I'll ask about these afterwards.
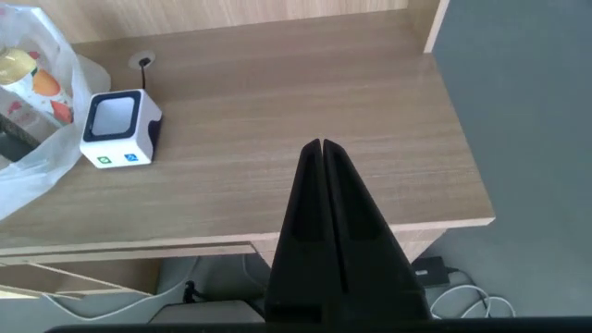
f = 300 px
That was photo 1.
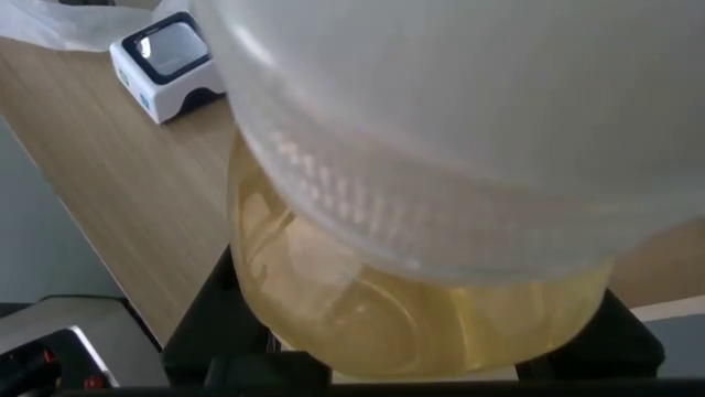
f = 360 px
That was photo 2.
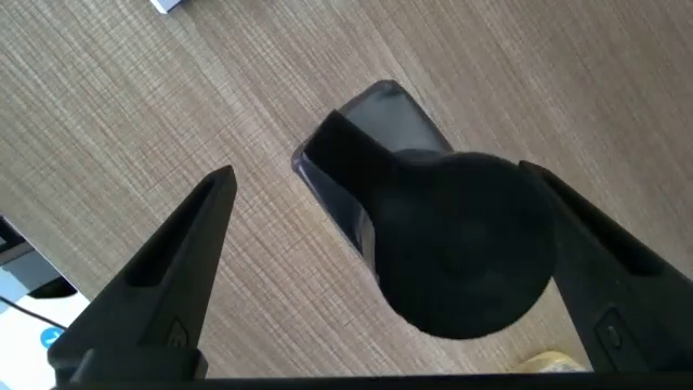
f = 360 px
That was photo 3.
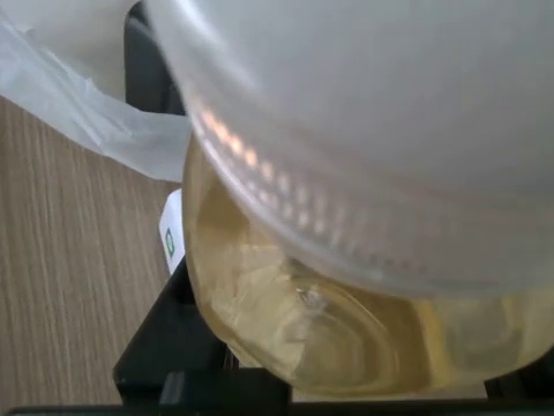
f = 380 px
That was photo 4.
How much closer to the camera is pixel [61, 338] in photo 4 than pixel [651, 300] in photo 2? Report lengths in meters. 0.051 metres
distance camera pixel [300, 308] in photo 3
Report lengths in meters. around 0.178 metres
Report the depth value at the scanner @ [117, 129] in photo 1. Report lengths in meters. around 0.462 metres
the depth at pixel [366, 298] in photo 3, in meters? around 0.181 metres
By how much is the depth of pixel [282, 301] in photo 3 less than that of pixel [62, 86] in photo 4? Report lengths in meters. 0.077 metres
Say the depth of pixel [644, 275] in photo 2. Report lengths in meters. around 0.300 metres
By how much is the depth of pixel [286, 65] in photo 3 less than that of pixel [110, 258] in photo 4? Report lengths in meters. 0.088 metres
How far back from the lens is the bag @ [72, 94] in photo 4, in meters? around 0.253 metres
